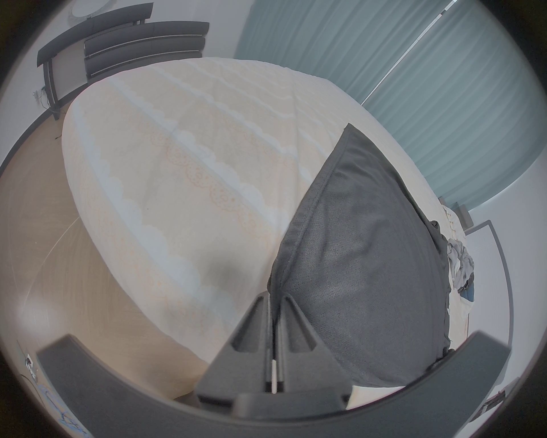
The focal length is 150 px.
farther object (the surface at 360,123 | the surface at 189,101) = the surface at 360,123
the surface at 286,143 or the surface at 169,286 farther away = the surface at 286,143
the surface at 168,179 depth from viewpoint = 97 mm
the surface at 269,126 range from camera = 174 mm
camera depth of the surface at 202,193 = 105 mm
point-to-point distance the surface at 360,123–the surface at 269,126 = 472 mm
